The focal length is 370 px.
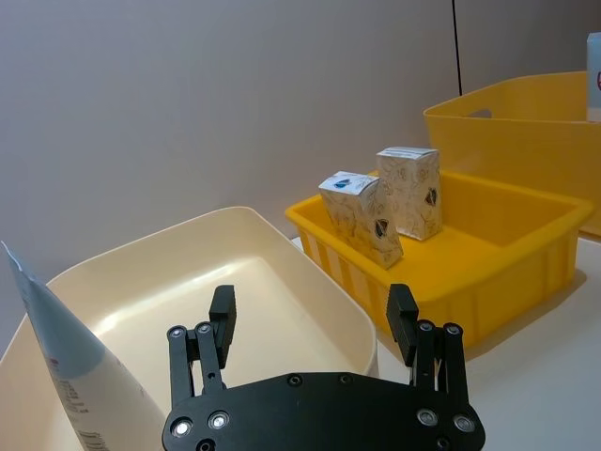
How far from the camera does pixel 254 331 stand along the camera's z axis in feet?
1.187

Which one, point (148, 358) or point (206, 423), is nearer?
point (206, 423)

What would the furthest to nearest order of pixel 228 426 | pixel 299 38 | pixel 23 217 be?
pixel 299 38, pixel 23 217, pixel 228 426

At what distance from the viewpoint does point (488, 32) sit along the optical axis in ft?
1.839

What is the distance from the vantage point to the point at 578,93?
49.4 cm

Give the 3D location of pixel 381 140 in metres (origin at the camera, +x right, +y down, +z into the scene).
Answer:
(0.121, -0.128, 0.545)

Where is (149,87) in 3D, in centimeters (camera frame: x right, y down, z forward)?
(-16.6, -15.4, 40.7)

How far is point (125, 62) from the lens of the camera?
39.0 centimetres

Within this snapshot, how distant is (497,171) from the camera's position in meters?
0.422

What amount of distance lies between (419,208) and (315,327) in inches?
7.01

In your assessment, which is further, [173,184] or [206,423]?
[173,184]

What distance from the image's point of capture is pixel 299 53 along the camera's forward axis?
1.507 feet

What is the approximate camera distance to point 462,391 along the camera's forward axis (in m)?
0.135

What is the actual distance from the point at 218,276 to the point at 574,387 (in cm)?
36.8

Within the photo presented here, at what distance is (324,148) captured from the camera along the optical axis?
512 mm

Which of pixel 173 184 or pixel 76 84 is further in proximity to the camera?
pixel 173 184

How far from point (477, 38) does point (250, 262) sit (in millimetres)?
479

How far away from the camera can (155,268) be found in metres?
0.457

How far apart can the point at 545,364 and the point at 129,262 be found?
0.426 metres

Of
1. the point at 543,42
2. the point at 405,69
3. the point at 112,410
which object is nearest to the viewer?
the point at 112,410

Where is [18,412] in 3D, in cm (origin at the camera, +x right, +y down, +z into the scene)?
(-21.1, 13.8, 27.4)

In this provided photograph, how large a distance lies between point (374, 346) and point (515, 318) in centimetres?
16.3

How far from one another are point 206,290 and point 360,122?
309 millimetres
